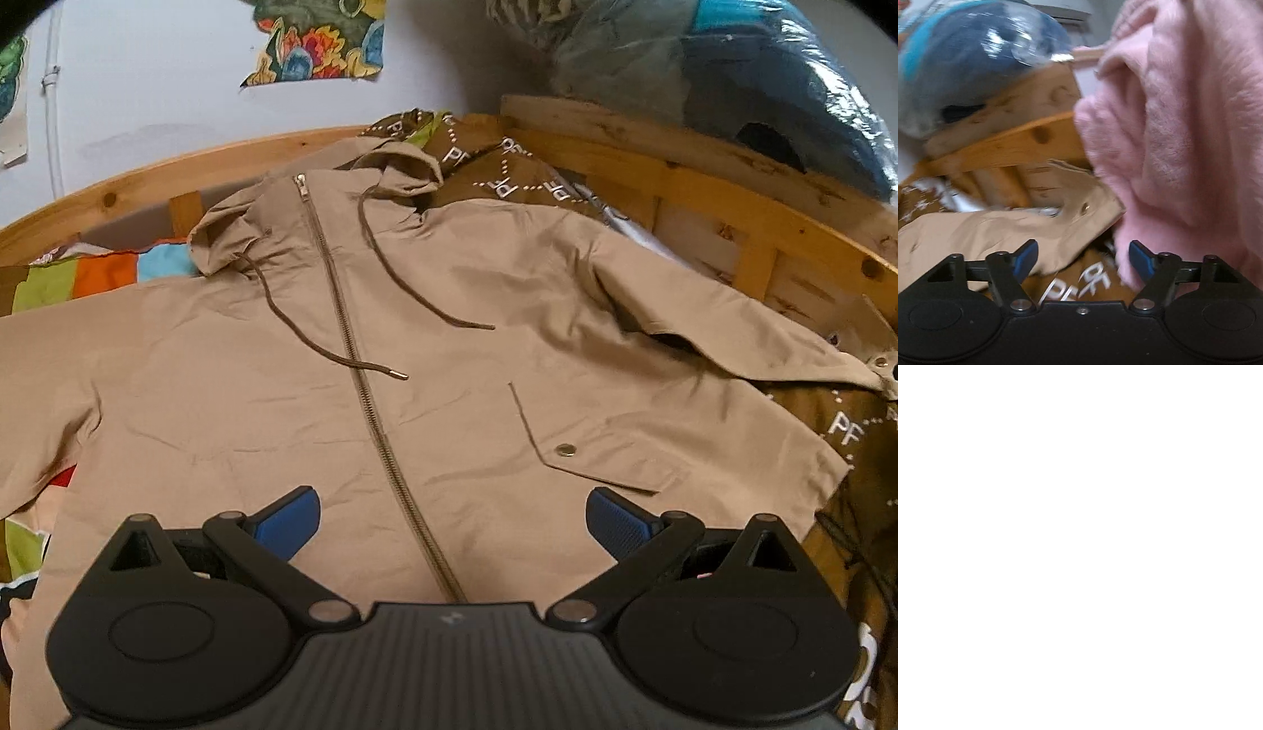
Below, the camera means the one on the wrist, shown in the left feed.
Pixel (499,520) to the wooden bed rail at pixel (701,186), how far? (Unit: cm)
47.3 centimeters.
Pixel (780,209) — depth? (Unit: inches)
13.2 inches.
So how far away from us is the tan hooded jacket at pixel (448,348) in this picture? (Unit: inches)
14.9 inches.
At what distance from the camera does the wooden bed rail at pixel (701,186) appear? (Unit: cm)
41.2 centimeters.
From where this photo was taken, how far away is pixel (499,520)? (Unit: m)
0.247 meters.
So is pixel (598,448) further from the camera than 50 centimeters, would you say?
No.
